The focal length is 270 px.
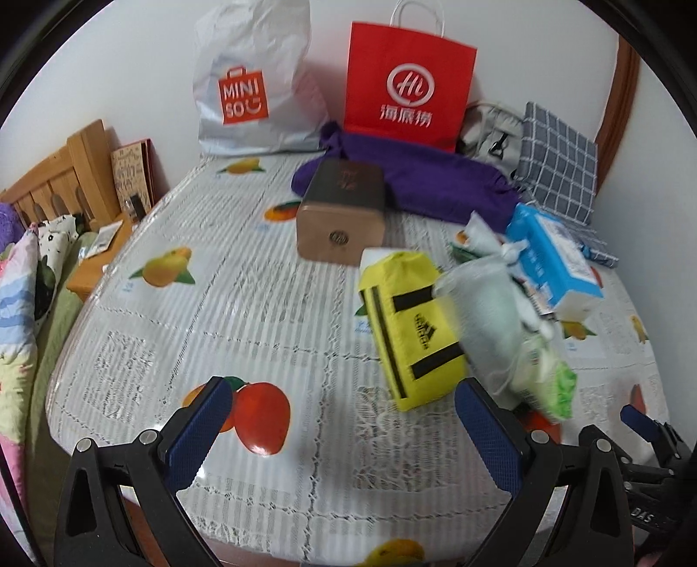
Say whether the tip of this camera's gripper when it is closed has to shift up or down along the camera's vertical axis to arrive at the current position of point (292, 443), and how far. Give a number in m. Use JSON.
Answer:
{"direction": "down", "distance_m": 0.060}

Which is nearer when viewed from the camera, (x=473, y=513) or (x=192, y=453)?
(x=192, y=453)

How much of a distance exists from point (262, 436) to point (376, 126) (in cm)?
51.4

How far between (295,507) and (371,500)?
0.165 feet

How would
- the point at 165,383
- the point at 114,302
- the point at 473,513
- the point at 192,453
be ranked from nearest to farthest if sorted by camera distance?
the point at 192,453 < the point at 473,513 < the point at 165,383 < the point at 114,302

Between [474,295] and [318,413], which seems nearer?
[318,413]

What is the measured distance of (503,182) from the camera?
395 millimetres

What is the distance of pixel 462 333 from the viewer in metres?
0.192

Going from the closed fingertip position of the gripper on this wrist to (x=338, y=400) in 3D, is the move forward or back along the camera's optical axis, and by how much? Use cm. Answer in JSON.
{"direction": "forward", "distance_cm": 5.3}

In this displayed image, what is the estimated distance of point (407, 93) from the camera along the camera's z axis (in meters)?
0.362

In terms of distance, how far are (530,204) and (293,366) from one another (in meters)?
0.469

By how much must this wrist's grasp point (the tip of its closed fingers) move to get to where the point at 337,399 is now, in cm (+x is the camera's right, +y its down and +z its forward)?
(-0.5, 3.4, 5.4)

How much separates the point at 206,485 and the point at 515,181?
0.619 meters

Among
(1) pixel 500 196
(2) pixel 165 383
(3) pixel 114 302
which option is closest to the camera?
(2) pixel 165 383

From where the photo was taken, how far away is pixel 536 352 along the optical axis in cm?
18.1

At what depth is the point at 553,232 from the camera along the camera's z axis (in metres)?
0.263

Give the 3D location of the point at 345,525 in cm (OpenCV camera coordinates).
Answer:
(0.1, 14.3, 12.8)

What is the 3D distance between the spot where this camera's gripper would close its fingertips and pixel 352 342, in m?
0.083

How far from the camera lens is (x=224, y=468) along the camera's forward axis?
0.469ft

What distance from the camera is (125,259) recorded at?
0.806 ft

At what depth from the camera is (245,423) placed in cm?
16.5

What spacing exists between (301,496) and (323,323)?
136mm

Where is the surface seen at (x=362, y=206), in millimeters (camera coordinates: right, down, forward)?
(16, -85, 226)

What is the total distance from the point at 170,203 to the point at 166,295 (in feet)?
0.644

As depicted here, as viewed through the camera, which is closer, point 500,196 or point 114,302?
point 114,302

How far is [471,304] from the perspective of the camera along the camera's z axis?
0.200 meters

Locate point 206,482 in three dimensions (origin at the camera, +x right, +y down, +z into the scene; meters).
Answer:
(-0.094, 0.122, 0.134)
